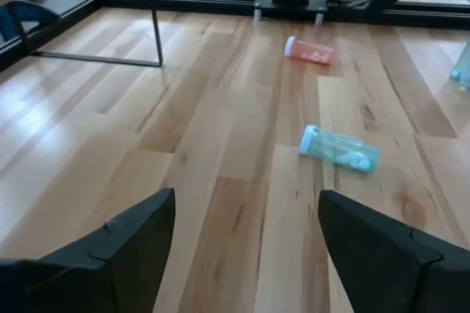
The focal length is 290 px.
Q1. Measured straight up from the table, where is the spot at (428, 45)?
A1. It's 0.0in up.

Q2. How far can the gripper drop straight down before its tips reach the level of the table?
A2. The drop is 3.7in.

